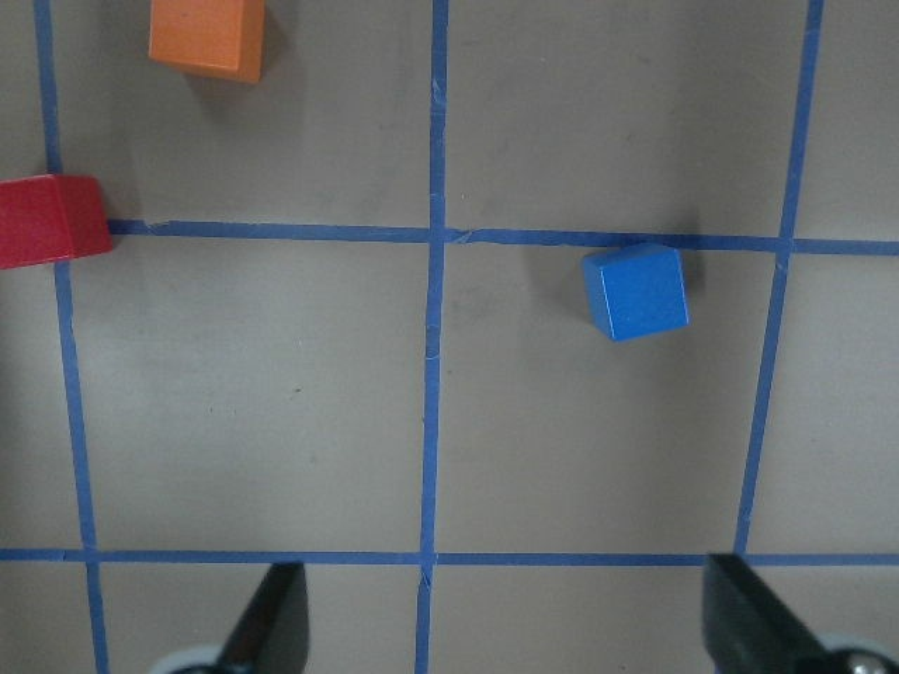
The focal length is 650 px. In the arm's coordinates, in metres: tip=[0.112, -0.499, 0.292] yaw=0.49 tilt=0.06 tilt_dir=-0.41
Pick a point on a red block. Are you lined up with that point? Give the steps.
Red block: at (51, 214)
Going straight down, the gripper lands at: (454, 353)
Gap right in the image ≈ -0.229 m
Gap up in the image ≈ 0.100 m
Image right, in the arm's axes = (cos(yaw), sin(yaw)) = (cos(0.49), sin(0.49)) = (0.882, 0.471)
Image up, in the arm's axes = (-sin(yaw), cos(yaw)) = (-0.471, 0.882)
Move = gap right * image right + gap up * image up = -0.229 * (0.882, 0.471) + 0.100 * (-0.471, 0.882) = (-0.249, -0.020) m
Target = tip + move = (0.112, -0.499) + (-0.249, -0.020) = (-0.137, -0.519) m
Distance to move = sqrt((-0.249)^2 + (-0.020)^2) = 0.250 m
Lined up (within 0.02 m)? 0.250 >= 0.02, so no
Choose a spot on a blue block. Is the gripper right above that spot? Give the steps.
Blue block: at (635, 281)
Going straight down, the gripper lands at: (454, 353)
Gap right in the image ≈ 0.109 m
Gap up in the image ≈ 0.051 m
Image right, in the arm's axes = (cos(yaw), sin(yaw)) = (cos(0.49), sin(0.49)) = (0.882, 0.471)
Image up, in the arm's axes = (-sin(yaw), cos(yaw)) = (-0.471, 0.882)
Move = gap right * image right + gap up * image up = 0.109 * (0.882, 0.471) + 0.051 * (-0.471, 0.882) = (0.072, 0.096) m
Target = tip + move = (0.112, -0.499) + (0.072, 0.096) = (0.184, -0.403) m
Distance to move = sqrt(0.072^2 + 0.096^2) = 0.120 m
Lined up (within 0.02 m)? 0.120 >= 0.02, so no
